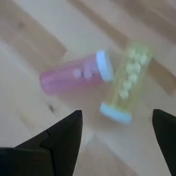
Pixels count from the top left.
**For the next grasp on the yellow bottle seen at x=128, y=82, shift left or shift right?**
Right

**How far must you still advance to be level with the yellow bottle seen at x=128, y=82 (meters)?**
Approx. 0.038m

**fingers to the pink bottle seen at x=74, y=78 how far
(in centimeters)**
Approx. 6.4cm

